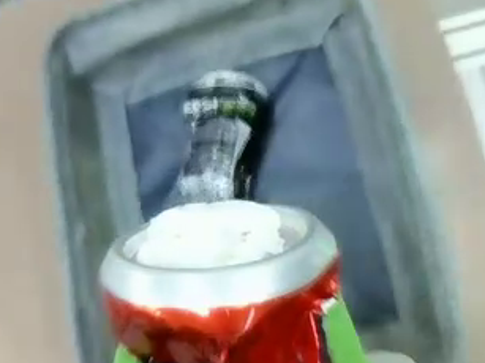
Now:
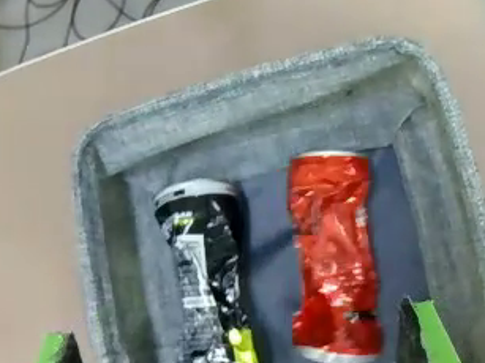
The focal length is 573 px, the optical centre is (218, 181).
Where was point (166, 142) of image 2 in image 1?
[124, 42]
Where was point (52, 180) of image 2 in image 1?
[29, 100]
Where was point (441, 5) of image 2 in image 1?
out of view
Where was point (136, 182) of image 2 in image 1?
[101, 88]
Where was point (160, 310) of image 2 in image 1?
[118, 200]
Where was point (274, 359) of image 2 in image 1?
hidden
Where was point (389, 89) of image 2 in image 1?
out of view
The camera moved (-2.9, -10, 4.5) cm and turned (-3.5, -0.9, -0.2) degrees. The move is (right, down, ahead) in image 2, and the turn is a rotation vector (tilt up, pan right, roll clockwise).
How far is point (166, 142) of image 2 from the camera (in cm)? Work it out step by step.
In image 1: (124, 42)
Lens distortion: small
With the camera's turn undone = (124, 42) rotated by (3.5, 0.9, 0.2) degrees = (132, 4)
Disparity in y = 4 - 142 = -138 px
Pixels from centre = 4 - 181 = -177 px
Depth = (focal length · move down - pixels from centre · move ahead) / disparity = (573 · (-10) - (-177) · 4.5) / (-138) = (-5730 - (-796.5)) / (-138) = -4933.5 / (-138) = 35.8 cm
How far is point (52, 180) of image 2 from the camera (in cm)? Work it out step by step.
In image 1: (29, 100)
Lens distortion: too large to triangulate
Depth by eye ≈ 43.5 cm
